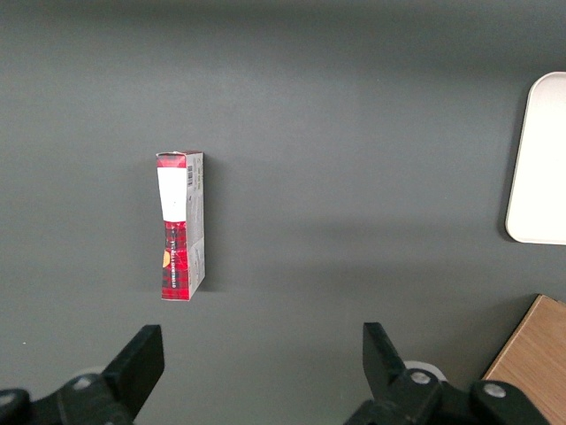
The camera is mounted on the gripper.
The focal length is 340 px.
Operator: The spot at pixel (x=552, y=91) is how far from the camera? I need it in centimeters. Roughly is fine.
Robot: 51 centimeters
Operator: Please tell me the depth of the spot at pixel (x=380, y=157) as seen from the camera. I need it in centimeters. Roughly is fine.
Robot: 53 centimeters
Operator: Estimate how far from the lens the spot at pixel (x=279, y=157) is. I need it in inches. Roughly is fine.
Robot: 21 inches
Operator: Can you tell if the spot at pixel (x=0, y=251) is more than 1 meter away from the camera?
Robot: Nope
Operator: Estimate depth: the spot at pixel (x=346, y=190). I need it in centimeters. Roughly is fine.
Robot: 54 centimeters
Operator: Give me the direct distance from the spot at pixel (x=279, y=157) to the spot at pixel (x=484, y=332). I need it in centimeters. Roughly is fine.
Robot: 47 centimeters
